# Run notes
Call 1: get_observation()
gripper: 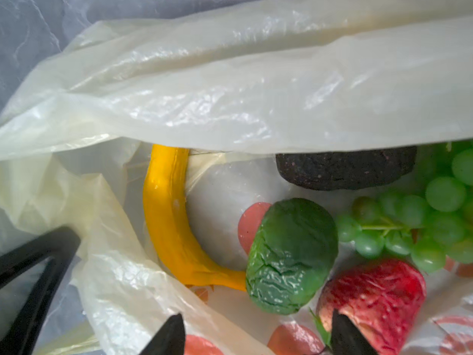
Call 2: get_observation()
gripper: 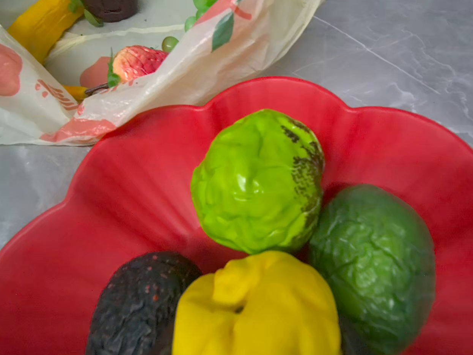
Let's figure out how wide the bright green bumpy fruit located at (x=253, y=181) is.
I'd put it at 2.2 inches.
